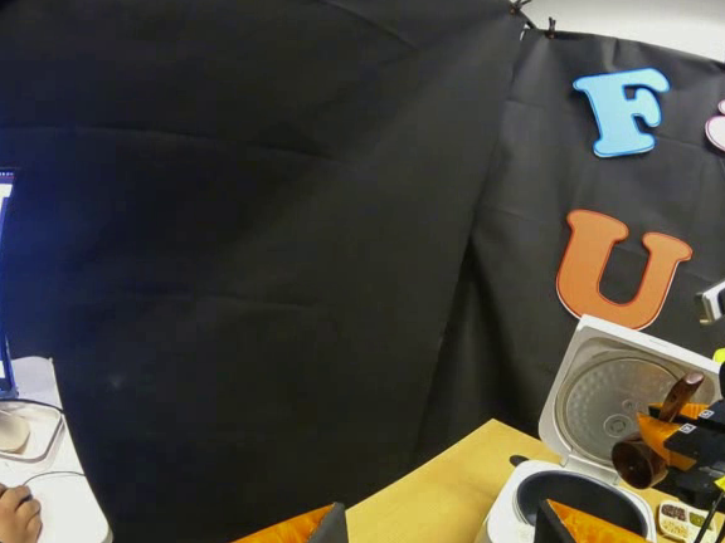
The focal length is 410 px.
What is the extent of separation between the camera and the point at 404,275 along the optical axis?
87.8cm

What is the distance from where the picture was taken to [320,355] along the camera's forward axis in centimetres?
79.9

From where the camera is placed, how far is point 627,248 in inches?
30.58

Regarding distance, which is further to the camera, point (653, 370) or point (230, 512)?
point (230, 512)

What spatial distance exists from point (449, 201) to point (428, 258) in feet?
0.52

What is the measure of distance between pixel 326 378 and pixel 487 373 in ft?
1.34

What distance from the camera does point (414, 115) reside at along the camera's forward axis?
806mm

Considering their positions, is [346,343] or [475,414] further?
[475,414]

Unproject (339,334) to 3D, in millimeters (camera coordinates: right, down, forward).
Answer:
(-50, 146, 817)

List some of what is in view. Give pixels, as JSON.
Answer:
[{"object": "side desk", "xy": [69, 517]}]

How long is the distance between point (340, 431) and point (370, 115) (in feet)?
2.56

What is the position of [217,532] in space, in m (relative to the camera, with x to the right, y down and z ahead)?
(-0.385, 0.644, 0.703)

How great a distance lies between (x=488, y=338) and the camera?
0.94 meters

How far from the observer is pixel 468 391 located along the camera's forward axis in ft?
3.12

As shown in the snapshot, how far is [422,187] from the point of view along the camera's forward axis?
2.815 feet

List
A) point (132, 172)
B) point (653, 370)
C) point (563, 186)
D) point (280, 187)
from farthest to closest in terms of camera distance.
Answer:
point (563, 186) > point (280, 187) > point (132, 172) > point (653, 370)

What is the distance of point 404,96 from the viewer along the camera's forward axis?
0.78 meters

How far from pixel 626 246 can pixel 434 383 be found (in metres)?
0.63
